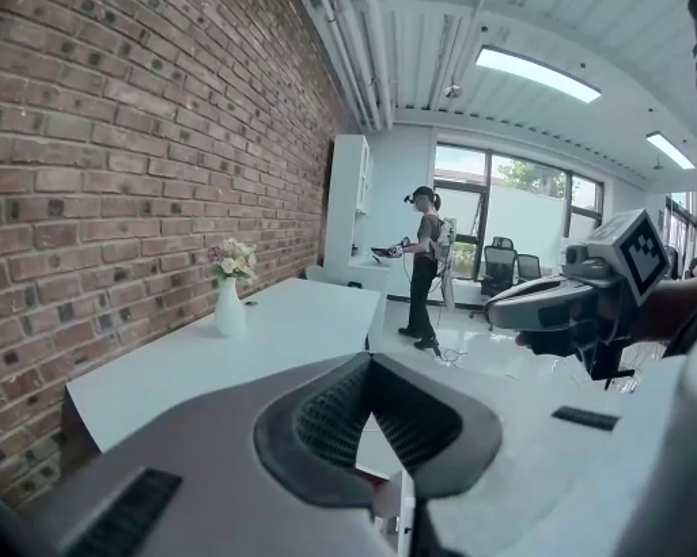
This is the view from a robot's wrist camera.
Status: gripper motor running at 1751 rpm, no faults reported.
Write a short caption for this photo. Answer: A gripper's-eye view of a bright office with a brick wall, where a person in a cap stands in the background.
distance the spot at pixel x=368, y=228 and the table at x=266, y=347
Report lengths in metres. Answer: 2.43
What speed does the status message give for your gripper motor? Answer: 1751 rpm
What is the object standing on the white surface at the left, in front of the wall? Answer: It is a white vase holding a bunch of flowers.
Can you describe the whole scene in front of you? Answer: You are in a bright room with a brick wall on the left, a white table with a vase of flowers, and large windows at the back. A person wearing a dark cap and a backpack stands near a white cabinet, with office chairs close to the windows. Your gripper's jaws fill the bottom of the view, and another handheld device with a black-and-white marker is on the right.
Quick one: depth of the table at x=266, y=347 in metres? Answer: 0.61
